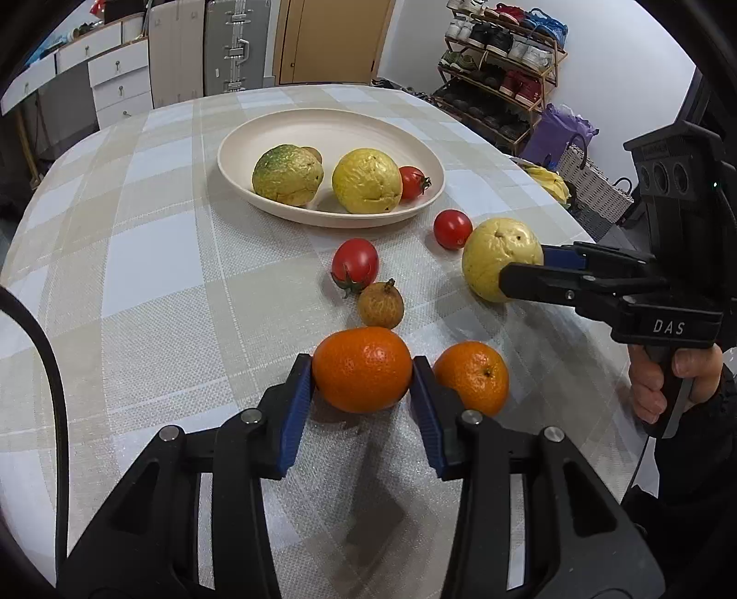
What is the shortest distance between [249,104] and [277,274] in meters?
0.32

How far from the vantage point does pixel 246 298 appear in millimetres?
151

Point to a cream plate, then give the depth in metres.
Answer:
(277, 134), 0.251 metres

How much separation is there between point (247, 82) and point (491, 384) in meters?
1.72

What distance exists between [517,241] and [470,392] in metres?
0.09

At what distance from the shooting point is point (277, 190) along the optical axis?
166 mm

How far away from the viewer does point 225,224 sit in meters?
0.18

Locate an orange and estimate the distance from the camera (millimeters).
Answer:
(363, 369), 100 millimeters

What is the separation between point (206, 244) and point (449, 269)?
0.556 feet

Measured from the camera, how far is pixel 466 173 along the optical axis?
30.0cm

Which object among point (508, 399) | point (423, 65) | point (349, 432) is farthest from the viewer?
point (423, 65)

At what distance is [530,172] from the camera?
0.72 metres

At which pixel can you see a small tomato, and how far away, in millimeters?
(413, 182), 211 millimeters

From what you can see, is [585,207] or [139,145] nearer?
[139,145]

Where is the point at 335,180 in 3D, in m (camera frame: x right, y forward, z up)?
(-0.017, 0.183, 0.073)

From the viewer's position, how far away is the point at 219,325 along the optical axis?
138 millimetres

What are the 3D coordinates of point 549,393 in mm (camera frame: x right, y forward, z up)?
(128, 151, -71)

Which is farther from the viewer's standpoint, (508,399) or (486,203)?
(486,203)

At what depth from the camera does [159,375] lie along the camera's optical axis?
0.371 feet

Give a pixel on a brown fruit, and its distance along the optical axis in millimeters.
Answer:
[381,305], 141 millimeters

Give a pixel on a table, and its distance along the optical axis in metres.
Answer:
(152, 258), 0.151 metres

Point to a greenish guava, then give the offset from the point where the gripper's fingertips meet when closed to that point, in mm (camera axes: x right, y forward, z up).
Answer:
[288,174], offset (-44, 30, 105)

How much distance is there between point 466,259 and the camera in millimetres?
158
